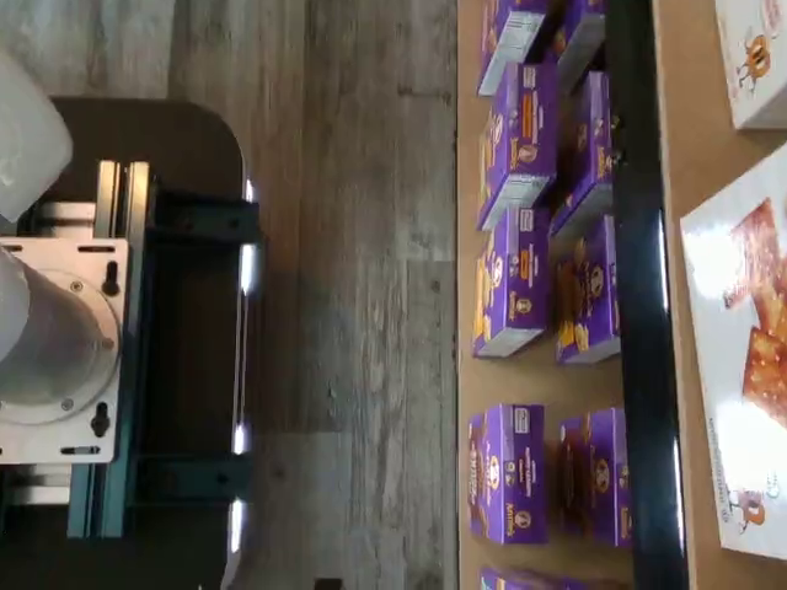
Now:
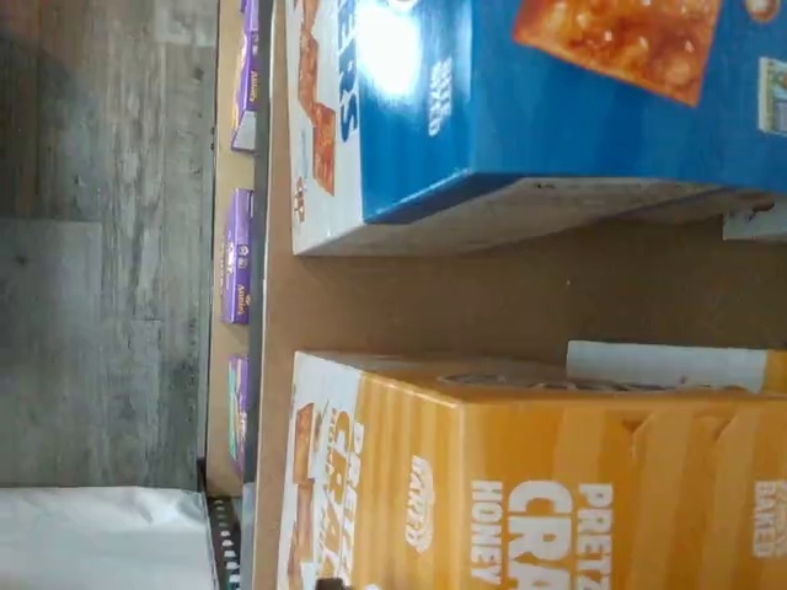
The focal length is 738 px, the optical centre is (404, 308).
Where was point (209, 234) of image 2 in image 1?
[449, 437]
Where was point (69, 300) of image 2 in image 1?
[321, 509]
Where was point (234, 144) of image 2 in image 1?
[479, 352]
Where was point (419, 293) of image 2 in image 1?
out of view
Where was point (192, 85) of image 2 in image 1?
[430, 296]
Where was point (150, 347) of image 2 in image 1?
[396, 557]
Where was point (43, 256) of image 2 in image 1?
[299, 466]
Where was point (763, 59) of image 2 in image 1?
out of view
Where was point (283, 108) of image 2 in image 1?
[700, 393]
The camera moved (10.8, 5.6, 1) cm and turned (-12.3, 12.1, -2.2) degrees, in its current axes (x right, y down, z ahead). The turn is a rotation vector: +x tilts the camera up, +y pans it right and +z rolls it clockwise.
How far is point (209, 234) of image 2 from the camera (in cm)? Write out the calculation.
Same point in image 1: (449, 437)
Lens distortion: small
Corrected for the turn = (449, 437) rotated by (12.3, -12.1, 2.2) degrees = (290, 276)
Shift in x = 290 - 209 = 81 px
Pixels from centre = 290 - 404 = -114 px
Depth = (focal length × move right - pixels from centre × move ahead) / shift = (738 × 10.8 - (-114) × 1) / 81 = (7970.4 - (-114)) / 81 = 8084.4 / 81 = 99.8 cm
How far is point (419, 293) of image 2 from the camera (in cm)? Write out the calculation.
Same point in image 1: out of view, so can't triangulate
Depth ≈ 34.0 cm
